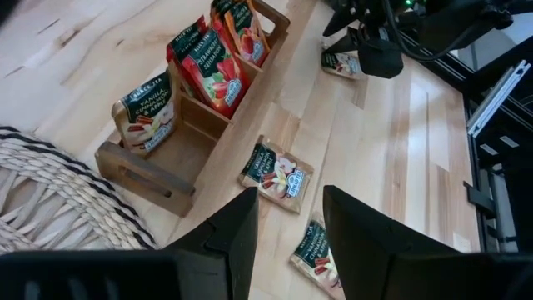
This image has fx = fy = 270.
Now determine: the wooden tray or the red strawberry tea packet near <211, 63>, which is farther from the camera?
The red strawberry tea packet.

